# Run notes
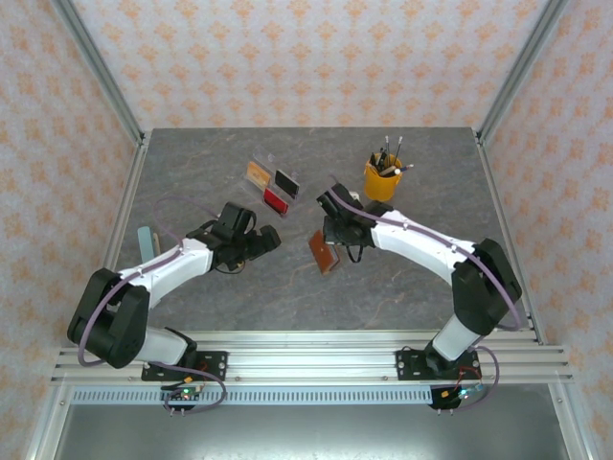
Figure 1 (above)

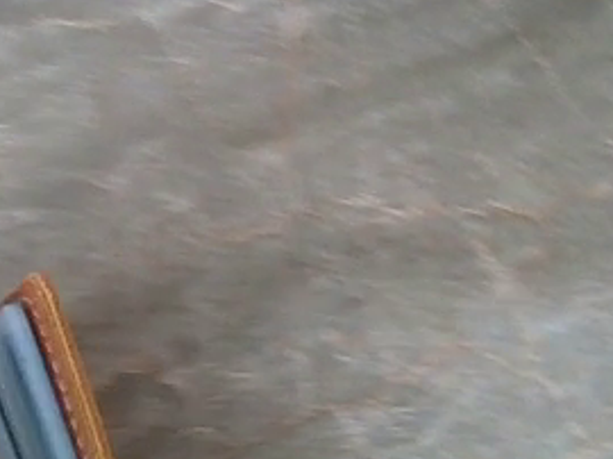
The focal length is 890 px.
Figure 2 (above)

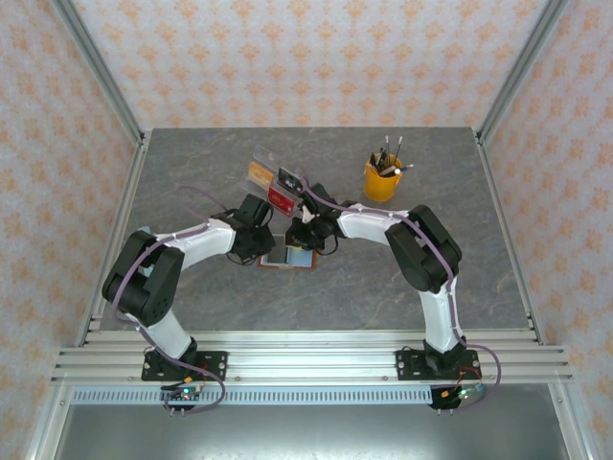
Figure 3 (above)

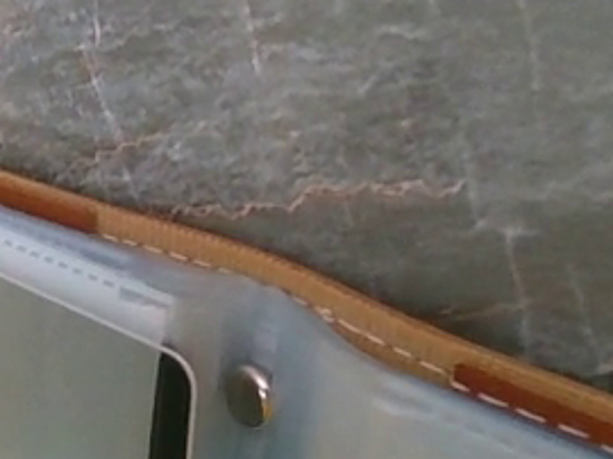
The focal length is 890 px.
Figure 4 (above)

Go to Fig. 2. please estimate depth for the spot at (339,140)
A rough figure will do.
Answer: Its depth is about 19 cm.
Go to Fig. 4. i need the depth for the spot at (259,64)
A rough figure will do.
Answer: The spot at (259,64) sits about 9 cm away.
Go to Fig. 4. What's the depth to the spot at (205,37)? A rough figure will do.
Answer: The spot at (205,37) sits about 9 cm away.
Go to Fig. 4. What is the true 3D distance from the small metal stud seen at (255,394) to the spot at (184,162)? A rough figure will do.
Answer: About 3 cm, straight-line.
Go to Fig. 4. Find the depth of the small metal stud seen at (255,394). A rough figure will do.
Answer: 8 cm or so.
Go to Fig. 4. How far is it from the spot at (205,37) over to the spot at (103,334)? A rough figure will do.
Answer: 3 cm
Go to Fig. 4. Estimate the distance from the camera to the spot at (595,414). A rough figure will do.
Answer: The depth is 7 cm.
